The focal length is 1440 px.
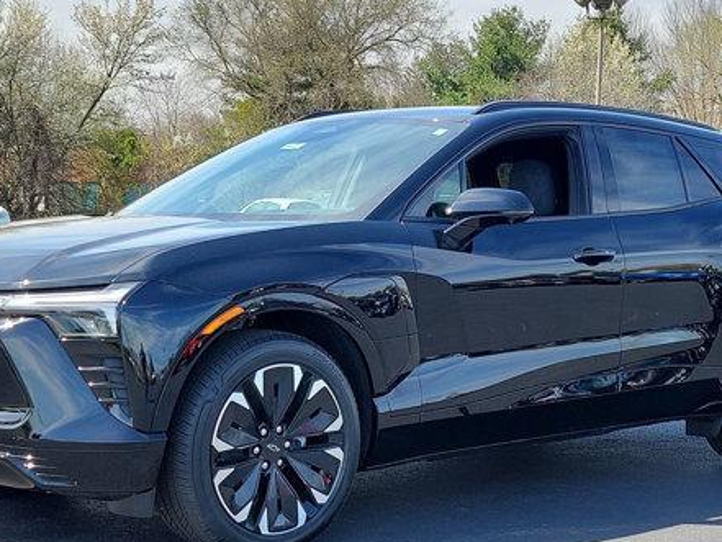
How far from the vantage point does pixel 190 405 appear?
481 cm

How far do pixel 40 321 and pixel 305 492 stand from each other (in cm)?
116

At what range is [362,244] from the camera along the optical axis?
5290mm

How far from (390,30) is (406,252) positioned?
173 feet

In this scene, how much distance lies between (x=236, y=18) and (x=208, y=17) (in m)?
1.14

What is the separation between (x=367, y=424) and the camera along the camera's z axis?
5.33 m

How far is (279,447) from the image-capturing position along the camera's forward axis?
16.7ft

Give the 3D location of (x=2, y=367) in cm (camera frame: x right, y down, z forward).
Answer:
(-117, 32, 468)

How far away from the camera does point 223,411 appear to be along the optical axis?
16.0 ft

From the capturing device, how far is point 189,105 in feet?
203

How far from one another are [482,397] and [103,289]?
64.9 inches

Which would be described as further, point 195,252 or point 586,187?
point 586,187

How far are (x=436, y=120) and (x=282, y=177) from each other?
696 mm

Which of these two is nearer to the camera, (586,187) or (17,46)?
(586,187)

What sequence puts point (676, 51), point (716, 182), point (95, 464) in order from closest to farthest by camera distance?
point (95, 464) → point (716, 182) → point (676, 51)

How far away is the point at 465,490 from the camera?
634cm

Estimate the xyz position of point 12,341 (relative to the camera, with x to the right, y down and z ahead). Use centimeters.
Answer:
(-113, 23, 466)

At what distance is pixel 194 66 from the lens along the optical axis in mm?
59282

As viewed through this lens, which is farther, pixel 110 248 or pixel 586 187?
pixel 586 187

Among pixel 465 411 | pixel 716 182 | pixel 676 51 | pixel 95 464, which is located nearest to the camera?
pixel 95 464

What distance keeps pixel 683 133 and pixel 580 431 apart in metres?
1.71

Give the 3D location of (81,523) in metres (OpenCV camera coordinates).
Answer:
(-1.07, 0.96, 5.47)

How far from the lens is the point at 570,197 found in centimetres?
621
